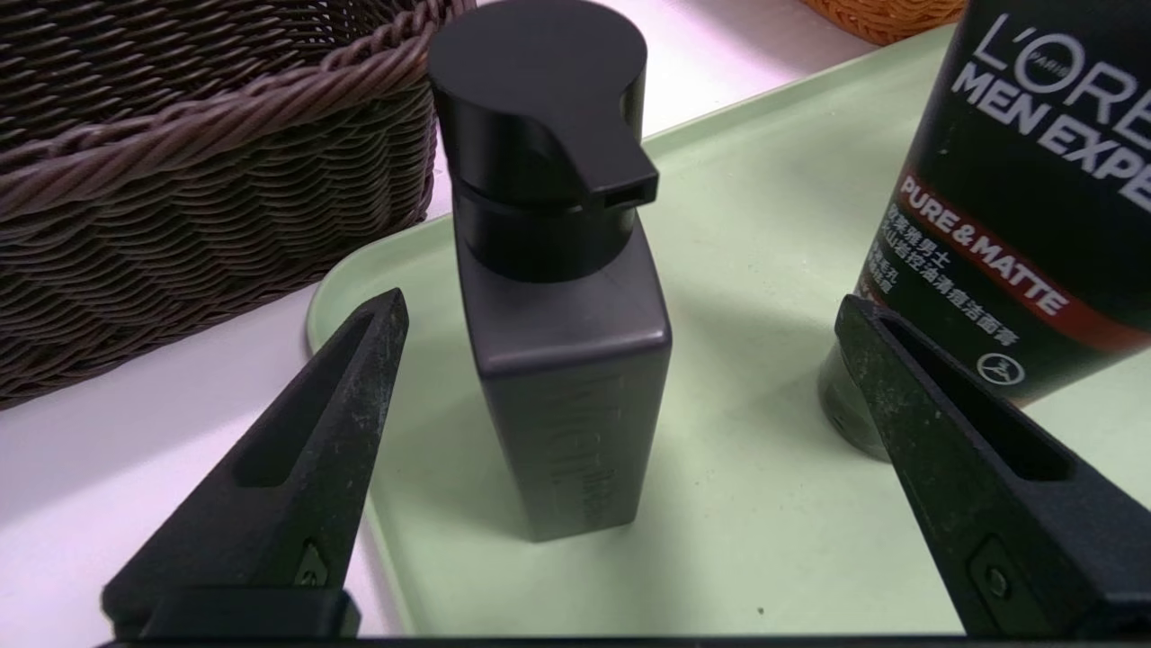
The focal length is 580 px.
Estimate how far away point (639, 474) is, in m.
0.142
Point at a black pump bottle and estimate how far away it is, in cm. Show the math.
Pixel: (576, 360)
Endpoints: (459, 279), (650, 252)
Size in the image = √((650 − 459)² + (279 − 252)²) = 193 px
Actual size ≈ 3.3 cm
Depth = focal length × actual size / size in the image = 580 × 3.3 / 193 = 9.9 cm
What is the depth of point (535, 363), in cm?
9.2
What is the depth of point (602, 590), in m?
0.168
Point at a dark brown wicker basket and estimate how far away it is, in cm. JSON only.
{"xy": [208, 171], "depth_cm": 15.5}
